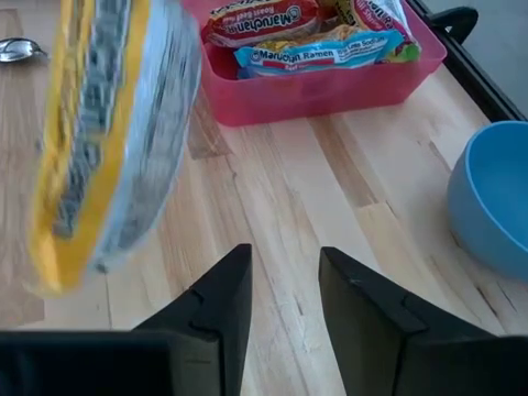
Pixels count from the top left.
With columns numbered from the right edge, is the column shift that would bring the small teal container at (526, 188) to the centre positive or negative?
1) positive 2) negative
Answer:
1)
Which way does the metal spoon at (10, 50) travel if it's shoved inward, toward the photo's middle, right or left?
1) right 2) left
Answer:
1)
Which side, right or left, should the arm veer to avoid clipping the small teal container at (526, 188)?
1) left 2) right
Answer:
1)
